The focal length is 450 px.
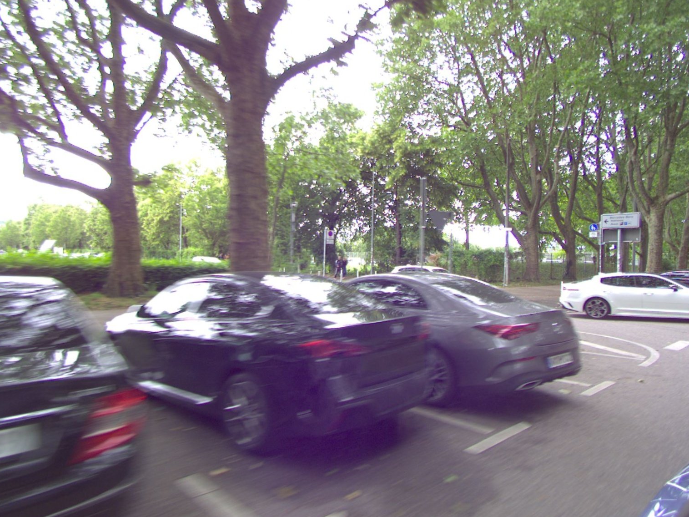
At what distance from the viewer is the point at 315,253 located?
39.2 meters

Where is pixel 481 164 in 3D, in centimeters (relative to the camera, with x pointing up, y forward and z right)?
(668, 3389, 1007)

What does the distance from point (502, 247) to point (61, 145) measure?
27.0 m

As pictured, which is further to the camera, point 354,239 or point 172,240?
point 172,240

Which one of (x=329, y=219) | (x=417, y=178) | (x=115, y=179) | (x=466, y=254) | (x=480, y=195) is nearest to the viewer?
(x=115, y=179)

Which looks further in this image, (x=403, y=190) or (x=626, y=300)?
(x=403, y=190)

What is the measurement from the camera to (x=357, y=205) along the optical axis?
122 feet

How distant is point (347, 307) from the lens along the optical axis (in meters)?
3.92

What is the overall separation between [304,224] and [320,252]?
22.5ft

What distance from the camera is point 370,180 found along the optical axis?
3990 cm

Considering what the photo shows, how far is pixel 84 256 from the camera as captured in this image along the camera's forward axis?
15.0m

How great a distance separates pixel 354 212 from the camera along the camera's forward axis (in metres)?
37.7

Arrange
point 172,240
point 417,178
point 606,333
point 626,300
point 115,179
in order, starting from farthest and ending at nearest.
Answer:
1. point 172,240
2. point 417,178
3. point 626,300
4. point 115,179
5. point 606,333

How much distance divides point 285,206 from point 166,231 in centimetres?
3397

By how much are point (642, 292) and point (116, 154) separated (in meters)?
15.9

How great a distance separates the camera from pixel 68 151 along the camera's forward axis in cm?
1236

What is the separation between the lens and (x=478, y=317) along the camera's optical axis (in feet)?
15.6

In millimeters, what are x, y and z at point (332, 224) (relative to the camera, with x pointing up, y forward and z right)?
(2869, 39022, -1094)

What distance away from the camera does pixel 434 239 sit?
1237 inches

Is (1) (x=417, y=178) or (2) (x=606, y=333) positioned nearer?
(2) (x=606, y=333)

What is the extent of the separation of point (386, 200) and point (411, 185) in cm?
229

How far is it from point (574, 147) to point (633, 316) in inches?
1380

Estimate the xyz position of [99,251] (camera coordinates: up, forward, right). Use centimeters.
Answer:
(23, 1489, -832)
